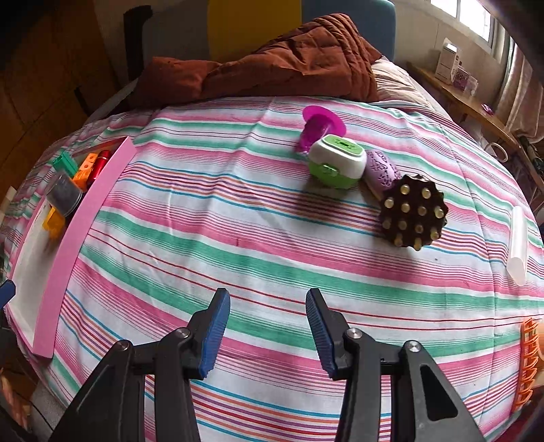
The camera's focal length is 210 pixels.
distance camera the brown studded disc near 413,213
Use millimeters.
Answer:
131
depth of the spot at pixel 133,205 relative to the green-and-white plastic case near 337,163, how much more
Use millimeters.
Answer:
33
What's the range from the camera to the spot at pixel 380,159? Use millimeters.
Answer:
180
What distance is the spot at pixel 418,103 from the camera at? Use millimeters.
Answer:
294
